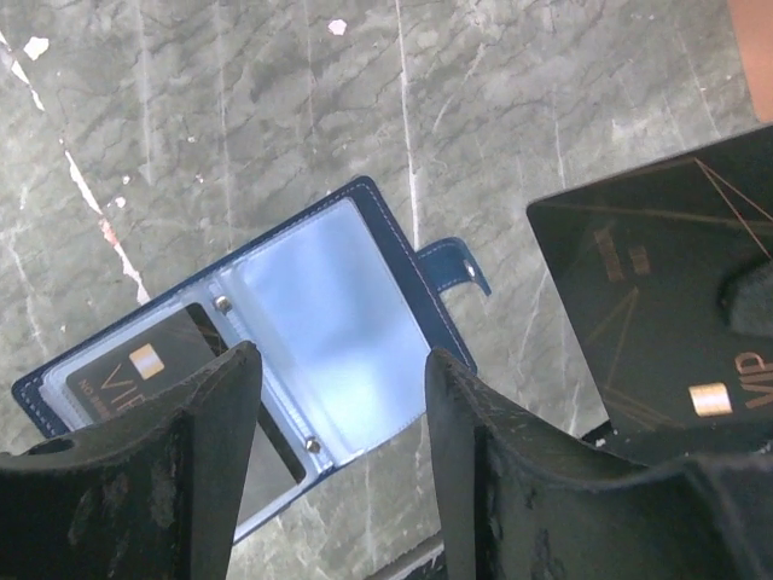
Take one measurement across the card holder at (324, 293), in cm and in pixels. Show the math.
Actual size ≈ 10.0 cm
Edge pixels: (208, 267), (330, 472)
Apparent size = √((330 − 208)² + (472 − 267)²) = 239 px
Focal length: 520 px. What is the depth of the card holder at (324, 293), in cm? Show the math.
Distance = focal length × actual size ÷ apparent size = 520 × 10.0 ÷ 239 = 21.8 cm
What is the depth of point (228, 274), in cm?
20.1
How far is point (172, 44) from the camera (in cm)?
19.7
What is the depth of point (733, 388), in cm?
13.6
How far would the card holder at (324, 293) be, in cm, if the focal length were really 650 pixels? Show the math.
Distance = focal length × actual size ÷ apparent size = 650 × 10.0 ÷ 239 = 27.2 cm
